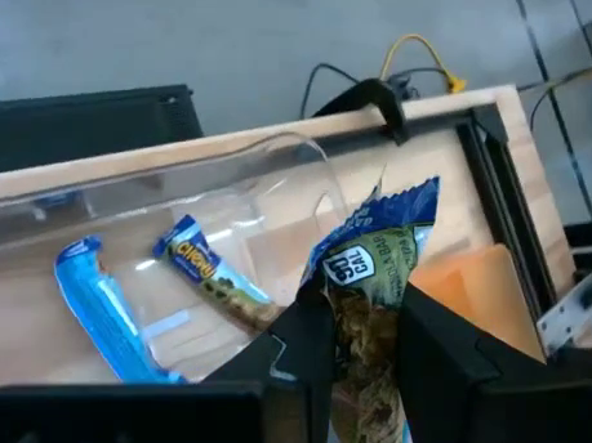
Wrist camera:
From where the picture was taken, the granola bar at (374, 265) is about 3.3in away.
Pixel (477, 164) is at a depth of 21.2in.
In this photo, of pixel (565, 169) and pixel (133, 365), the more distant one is pixel (565, 169).
